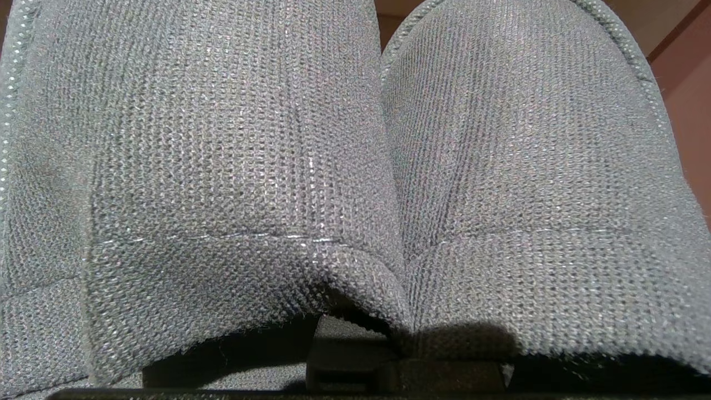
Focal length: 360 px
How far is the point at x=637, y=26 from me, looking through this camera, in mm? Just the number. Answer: 638
